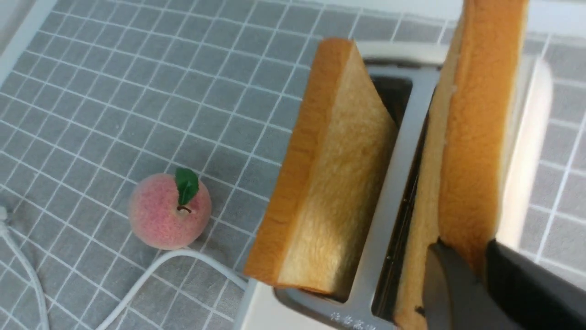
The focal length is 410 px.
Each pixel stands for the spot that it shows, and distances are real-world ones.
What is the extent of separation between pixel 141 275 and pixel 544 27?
1.560 feet

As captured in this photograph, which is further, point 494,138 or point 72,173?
point 72,173

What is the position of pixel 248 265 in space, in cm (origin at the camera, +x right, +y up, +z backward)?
(-2.0, -3.5, -15.5)

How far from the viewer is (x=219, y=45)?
21.26 inches

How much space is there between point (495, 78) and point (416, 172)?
117 mm

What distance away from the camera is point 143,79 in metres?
0.567

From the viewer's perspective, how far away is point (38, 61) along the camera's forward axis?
67.3 centimetres

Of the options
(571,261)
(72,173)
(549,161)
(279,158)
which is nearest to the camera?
(571,261)

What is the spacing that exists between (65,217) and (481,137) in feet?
1.765

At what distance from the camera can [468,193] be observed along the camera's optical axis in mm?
108

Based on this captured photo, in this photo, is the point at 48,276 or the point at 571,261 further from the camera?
the point at 48,276

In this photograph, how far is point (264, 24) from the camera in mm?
527

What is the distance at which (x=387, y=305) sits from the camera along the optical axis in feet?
0.667

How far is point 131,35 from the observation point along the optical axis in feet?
2.007

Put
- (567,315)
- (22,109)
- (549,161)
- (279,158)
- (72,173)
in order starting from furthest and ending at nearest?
(22,109)
(72,173)
(279,158)
(549,161)
(567,315)

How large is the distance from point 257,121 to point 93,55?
0.325 meters

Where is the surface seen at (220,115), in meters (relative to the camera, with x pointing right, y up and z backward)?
(-0.097, 0.068, -0.496)

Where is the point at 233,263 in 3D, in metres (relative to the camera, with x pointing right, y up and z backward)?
(-0.069, -0.091, -0.416)

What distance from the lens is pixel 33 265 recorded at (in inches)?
19.88

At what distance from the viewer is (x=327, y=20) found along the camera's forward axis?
0.494 m

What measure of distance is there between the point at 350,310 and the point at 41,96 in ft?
2.052

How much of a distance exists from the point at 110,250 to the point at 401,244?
15.04 inches

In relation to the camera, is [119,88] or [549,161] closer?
[549,161]
